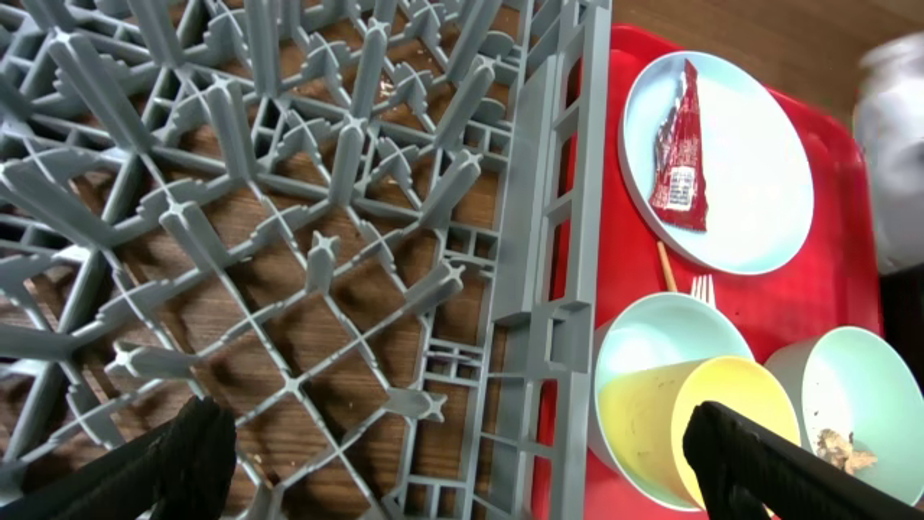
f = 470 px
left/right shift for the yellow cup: 0.090 m to the right
